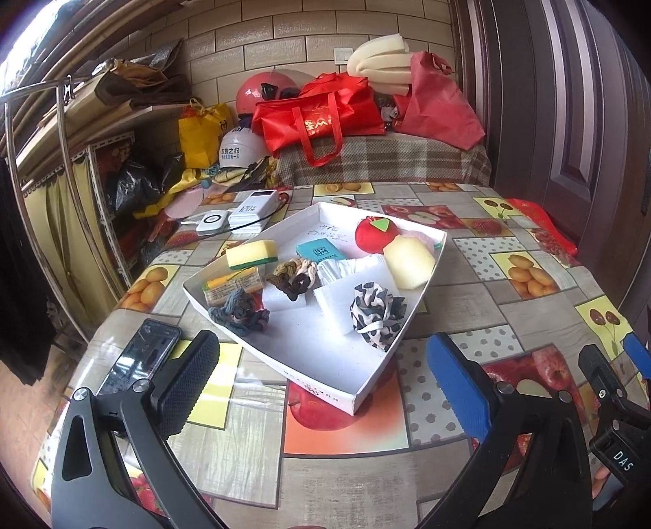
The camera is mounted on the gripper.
Query: If you measured from the camera, would point <396, 56> or the tray at <364, 390> be closer?
Result: The tray at <364, 390>.
Query: dist the tray at <364, 390> to the phone at <143, 356> (inches)? No need to be exact. Write numbers in words.
Result: Ten inches.
Query: I want to know how far the phone at <143, 356> is from the camera. I need it in inches. No need to be exact. Write numbers in words.
Result: Nine inches.
Query: Compute the depth of point <263, 165> in camera coordinates. I need it in inches. No need to be exact. Write numbers in words.
Result: Thirty-three inches.
Query: So how far is point <212, 330> from point <336, 191> (inches)? No need to be exact. Write numbers in words.
Result: Nineteen inches.
Query: Of the tabletop at <468, 293> and point <274, 78>, which lies nearer to the camera?
Result: The tabletop at <468, 293>.
